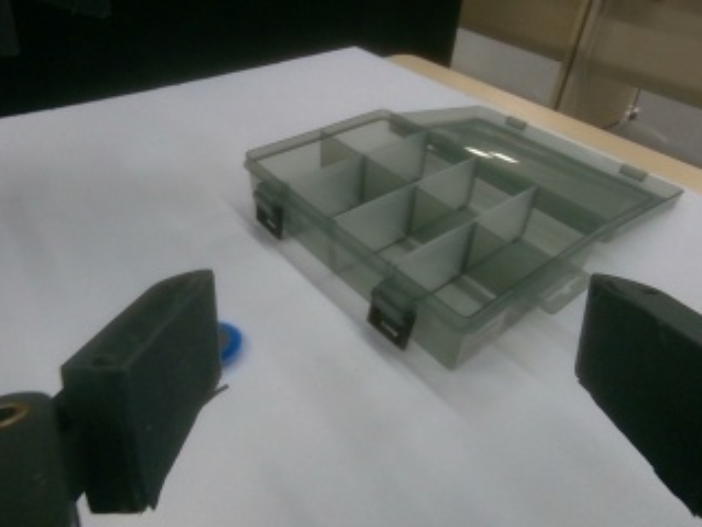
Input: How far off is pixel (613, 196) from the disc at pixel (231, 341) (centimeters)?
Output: approx. 30.8 cm
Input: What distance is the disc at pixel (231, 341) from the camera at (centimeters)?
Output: approx. 24.2 cm
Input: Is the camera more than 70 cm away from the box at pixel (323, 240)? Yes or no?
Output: no
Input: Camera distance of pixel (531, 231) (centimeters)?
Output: approx. 32.2 cm
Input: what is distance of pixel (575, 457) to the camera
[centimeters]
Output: approx. 20.9 cm
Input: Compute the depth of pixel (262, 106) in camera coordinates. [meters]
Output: approx. 0.478 m
